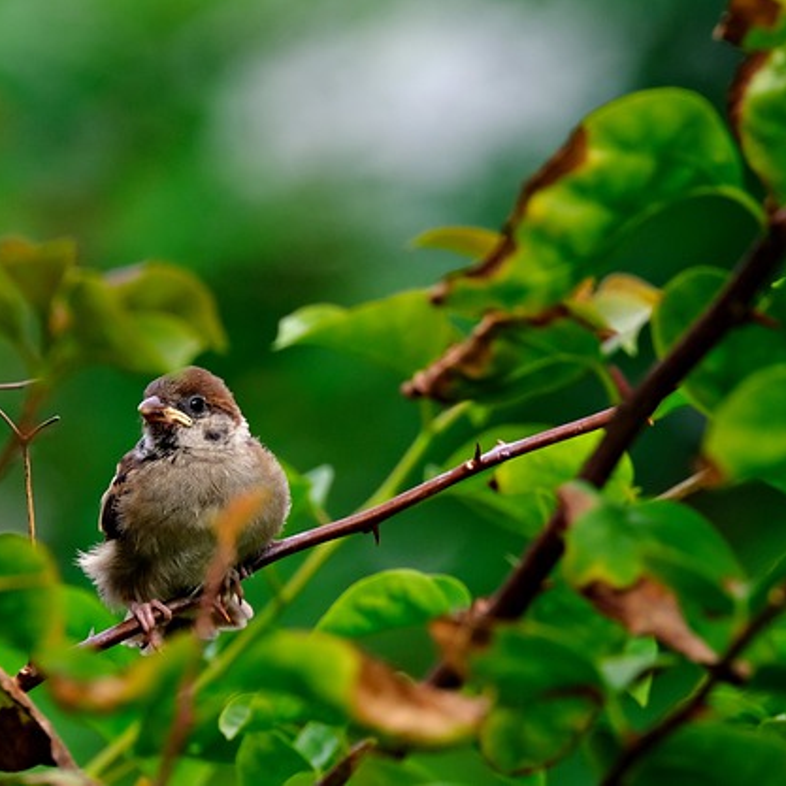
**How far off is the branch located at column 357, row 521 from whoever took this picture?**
82.9 centimeters

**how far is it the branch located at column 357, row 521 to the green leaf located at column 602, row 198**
21.2 centimeters

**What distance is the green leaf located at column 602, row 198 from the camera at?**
65.3 centimeters

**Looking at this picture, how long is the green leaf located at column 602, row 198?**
8.7 centimeters

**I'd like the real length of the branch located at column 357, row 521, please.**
21.9 centimeters

